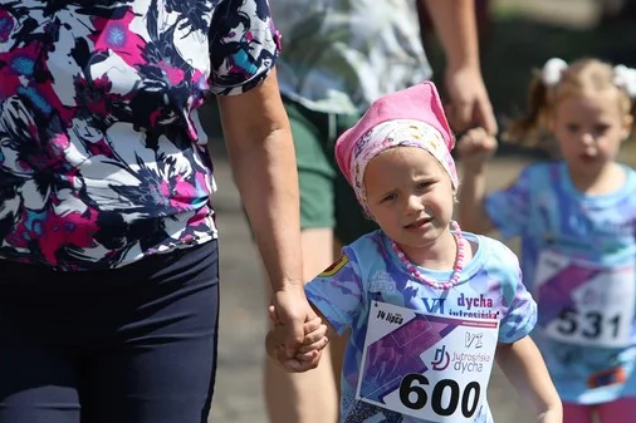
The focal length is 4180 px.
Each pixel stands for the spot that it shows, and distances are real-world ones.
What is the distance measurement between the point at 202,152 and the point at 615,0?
29726 millimetres

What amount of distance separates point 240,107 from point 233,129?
0.08 meters

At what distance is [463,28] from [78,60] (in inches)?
155

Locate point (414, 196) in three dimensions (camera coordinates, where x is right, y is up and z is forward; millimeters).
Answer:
(186, 29, 8061)

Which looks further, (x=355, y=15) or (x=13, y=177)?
(x=355, y=15)

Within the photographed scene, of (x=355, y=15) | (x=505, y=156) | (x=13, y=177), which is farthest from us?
(x=505, y=156)

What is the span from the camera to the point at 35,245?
7.38m

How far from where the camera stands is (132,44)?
7364 millimetres

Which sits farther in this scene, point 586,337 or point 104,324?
point 586,337

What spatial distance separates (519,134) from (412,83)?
2.48ft

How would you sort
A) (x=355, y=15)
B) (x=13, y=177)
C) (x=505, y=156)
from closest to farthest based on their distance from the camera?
(x=13, y=177)
(x=355, y=15)
(x=505, y=156)

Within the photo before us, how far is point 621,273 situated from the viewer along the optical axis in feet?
37.6

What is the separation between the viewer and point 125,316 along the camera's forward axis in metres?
7.55

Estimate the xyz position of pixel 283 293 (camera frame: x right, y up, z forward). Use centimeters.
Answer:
(-6, -15, 779)

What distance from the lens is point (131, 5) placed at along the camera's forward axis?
7.38 meters

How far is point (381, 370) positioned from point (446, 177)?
1.31 feet

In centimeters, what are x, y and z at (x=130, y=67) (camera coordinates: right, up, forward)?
(-33, 25, 734)

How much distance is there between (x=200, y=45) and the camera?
755 centimetres

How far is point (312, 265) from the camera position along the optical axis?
35.2 feet

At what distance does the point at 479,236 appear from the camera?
836cm

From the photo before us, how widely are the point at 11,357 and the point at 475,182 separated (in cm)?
367

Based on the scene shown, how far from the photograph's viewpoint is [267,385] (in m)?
11.1
